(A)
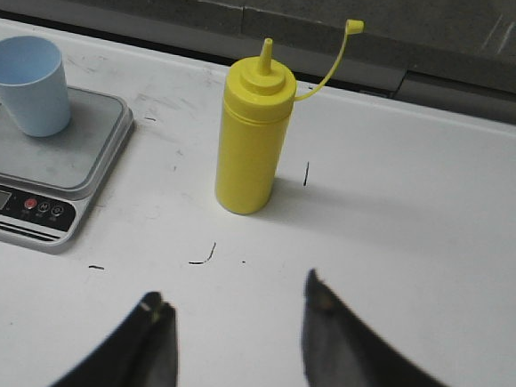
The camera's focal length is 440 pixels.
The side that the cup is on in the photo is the left.
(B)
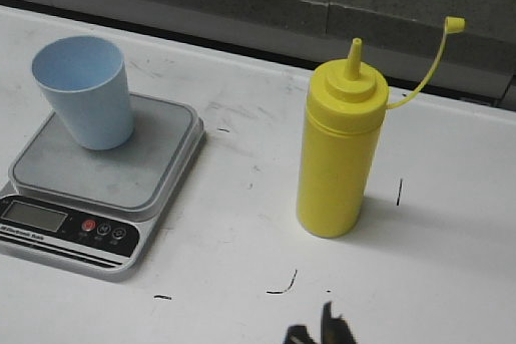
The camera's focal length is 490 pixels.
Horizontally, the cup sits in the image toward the left.
